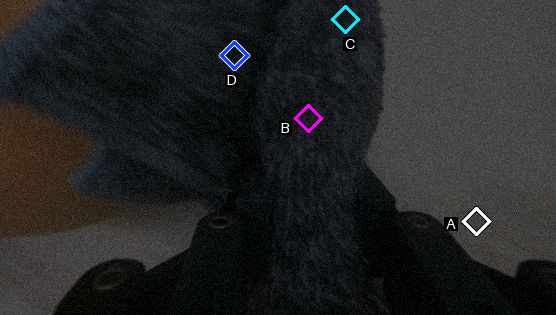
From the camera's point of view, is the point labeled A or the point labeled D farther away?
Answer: The point labeled A.
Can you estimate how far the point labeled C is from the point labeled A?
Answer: Roughly 115 millimetres.
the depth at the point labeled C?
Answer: Roughly 79 millimetres.
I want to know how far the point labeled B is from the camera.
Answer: Roughly 77 millimetres.
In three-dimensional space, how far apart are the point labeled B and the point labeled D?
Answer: Roughly 31 millimetres.
